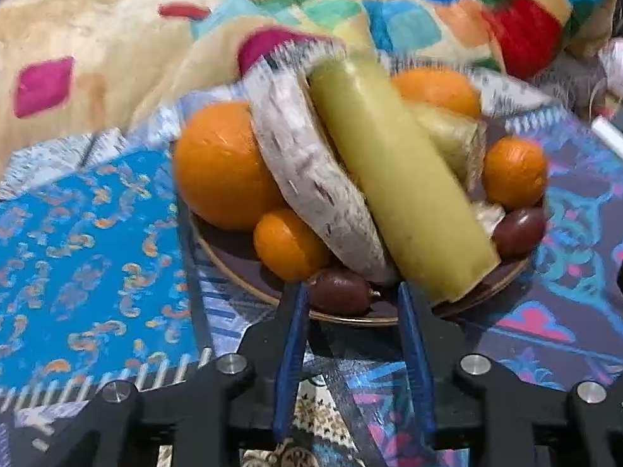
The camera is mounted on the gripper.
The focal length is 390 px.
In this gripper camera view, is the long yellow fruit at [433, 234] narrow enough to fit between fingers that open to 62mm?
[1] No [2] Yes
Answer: 2
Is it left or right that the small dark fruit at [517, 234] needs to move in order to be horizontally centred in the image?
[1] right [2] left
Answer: 2
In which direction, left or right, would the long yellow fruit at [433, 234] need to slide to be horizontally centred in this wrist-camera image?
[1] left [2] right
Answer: 1
